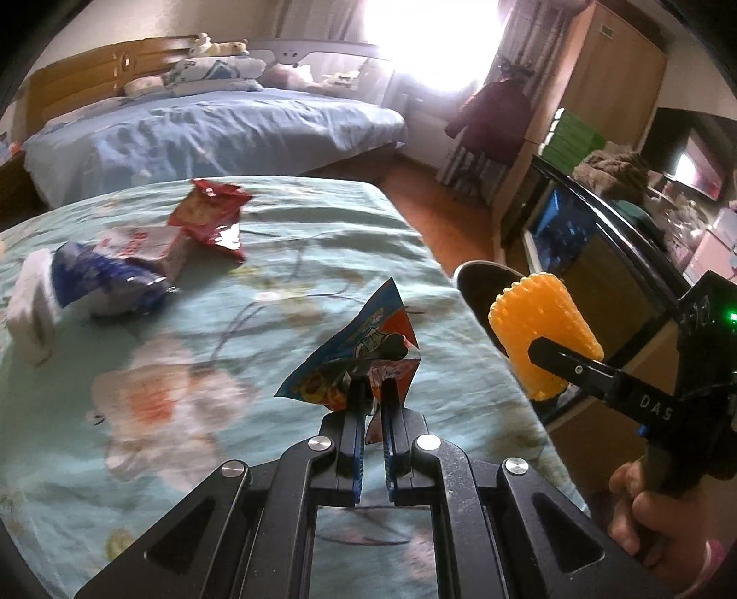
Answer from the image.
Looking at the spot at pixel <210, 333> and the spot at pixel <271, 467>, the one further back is the spot at pixel <210, 333>.
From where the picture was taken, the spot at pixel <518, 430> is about 18 centimeters away.
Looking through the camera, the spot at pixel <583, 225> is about 57 centimeters away.
